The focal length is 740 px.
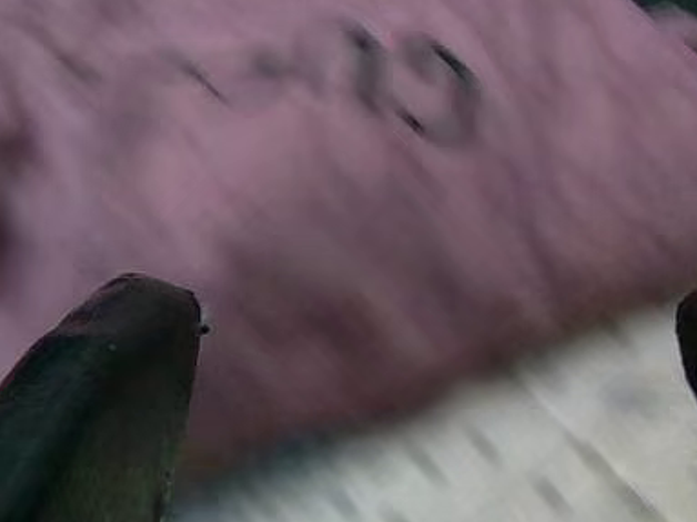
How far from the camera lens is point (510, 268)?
16.7 cm

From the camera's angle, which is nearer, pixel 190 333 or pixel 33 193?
pixel 190 333

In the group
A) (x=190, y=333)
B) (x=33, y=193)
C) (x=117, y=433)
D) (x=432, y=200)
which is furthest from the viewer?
(x=432, y=200)

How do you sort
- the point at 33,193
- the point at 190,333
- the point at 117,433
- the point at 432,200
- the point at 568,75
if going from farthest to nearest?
the point at 568,75
the point at 432,200
the point at 33,193
the point at 190,333
the point at 117,433

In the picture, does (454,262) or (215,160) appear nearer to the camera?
(215,160)

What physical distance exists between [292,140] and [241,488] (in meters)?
0.08

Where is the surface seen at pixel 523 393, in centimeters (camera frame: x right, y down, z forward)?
(4.6, 3.5, 19.1)

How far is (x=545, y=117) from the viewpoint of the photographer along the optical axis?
170 mm

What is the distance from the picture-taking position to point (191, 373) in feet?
0.33

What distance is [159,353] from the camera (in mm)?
85

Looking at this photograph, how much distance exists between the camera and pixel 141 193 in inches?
5.12

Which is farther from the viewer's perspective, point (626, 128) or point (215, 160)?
point (626, 128)

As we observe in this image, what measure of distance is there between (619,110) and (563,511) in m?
0.10

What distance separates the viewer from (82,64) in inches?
5.70

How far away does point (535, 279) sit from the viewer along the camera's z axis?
172 millimetres

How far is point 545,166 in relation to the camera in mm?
168

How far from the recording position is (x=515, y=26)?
0.17 m

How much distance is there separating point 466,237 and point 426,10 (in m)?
0.05

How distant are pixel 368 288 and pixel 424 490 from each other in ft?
0.18

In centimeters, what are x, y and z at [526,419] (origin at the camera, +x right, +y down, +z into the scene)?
(4.6, 4.1, 18.6)

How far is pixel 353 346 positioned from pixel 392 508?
4.4 cm

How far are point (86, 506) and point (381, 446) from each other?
0.12 meters

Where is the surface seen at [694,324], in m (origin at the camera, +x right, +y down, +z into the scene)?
(0.046, 0.009, 0.096)
